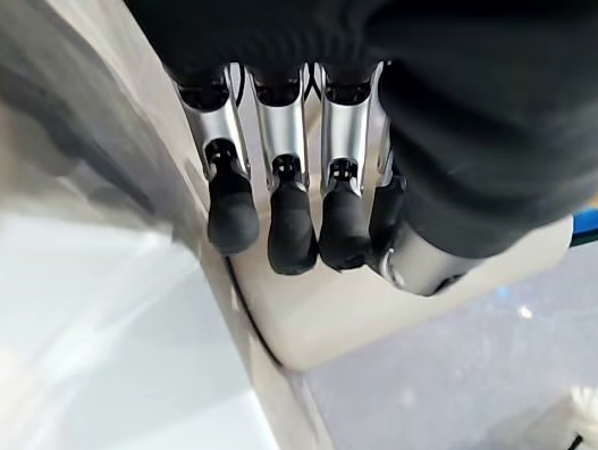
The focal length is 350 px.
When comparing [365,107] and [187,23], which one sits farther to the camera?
[365,107]

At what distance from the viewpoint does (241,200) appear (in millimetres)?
122

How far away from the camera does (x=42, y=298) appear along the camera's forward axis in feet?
0.23

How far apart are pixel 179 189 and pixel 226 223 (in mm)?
50

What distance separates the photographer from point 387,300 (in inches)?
6.56

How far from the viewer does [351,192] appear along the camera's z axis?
5.36 inches

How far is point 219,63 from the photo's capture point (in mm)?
78

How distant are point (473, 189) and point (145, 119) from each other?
133 millimetres

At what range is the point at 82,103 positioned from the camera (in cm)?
10.6

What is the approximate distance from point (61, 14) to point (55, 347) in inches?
4.18

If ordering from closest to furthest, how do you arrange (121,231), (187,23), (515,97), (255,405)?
(515,97) → (187,23) → (121,231) → (255,405)

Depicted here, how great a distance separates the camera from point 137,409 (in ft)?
0.30

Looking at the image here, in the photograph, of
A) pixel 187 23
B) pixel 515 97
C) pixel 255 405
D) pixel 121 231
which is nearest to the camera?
pixel 515 97

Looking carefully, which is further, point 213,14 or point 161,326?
point 161,326

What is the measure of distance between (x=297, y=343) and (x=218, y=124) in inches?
4.09

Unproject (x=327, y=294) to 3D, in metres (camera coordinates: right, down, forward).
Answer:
(0.013, 0.033, 0.164)

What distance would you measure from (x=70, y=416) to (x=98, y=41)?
12.7cm

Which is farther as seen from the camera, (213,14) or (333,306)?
(333,306)

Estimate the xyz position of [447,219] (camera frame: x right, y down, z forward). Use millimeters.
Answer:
(31, -1, 73)

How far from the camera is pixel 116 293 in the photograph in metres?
0.09

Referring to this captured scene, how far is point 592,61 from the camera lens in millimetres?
40

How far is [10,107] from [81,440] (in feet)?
0.23

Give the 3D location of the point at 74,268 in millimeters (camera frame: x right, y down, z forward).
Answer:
(-48, 9, 80)
